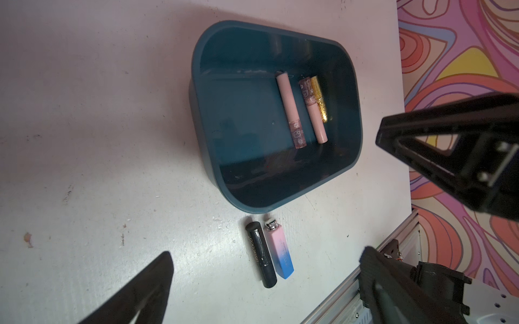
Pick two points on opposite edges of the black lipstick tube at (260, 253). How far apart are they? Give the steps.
Real span ≈ 8.4 cm
Opposite edges: (251, 222), (271, 287)
Span in pixels = √((271 - 251)² + (287 - 222)²) = 68 px
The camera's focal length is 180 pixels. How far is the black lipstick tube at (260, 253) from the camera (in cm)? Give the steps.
Distance = focal length × real span / span in pixels = 180 × 8.4 / 68 = 22.2 cm
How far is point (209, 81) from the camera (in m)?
0.206
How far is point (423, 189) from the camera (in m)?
0.587
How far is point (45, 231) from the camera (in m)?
0.135
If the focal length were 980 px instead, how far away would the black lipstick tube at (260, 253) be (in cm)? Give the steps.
Distance = focal length × real span / span in pixels = 980 × 8.4 / 68 = 121.1 cm
